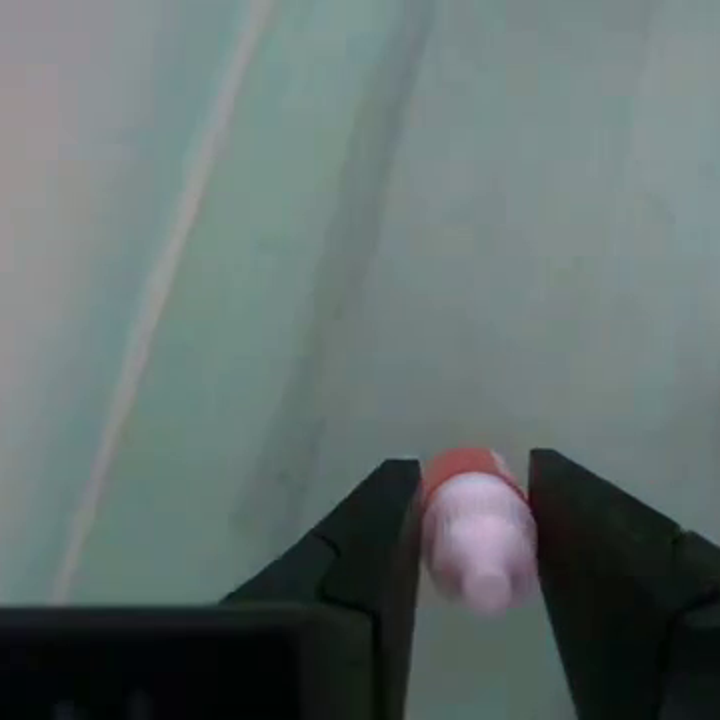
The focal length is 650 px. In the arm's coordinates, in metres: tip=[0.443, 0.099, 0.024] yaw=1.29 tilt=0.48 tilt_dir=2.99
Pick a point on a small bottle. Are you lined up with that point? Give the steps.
Small bottle: pixel (475, 499)
Going straight down, the gripper lands at: (475, 474)
Error right in the picture ≈ 0.000 m
Error up in the picture ≈ -0.002 m
Picture right, in the arm's axes = (cos(yaw), sin(yaw)) = (cos(1.29), sin(1.29)) = (0.277, 0.961)
Picture up, in the arm's axes = (-sin(yaw), cos(yaw)) = (-0.961, 0.277)
Move = error right × picture right + error up × picture up = 0.000 × (0.277, 0.961) + (-0.002) × (-0.961, 0.277) = (0.002, -0.001) m
New position = tip + move = (0.443, 0.099) + (0.002, -0.001) = (0.445, 0.098) m
Length of the move = √(0.002² + (-0.001)²) = 0.002 m
Lined up (within 0.02 m)? 0.002 < 0.02, so yes
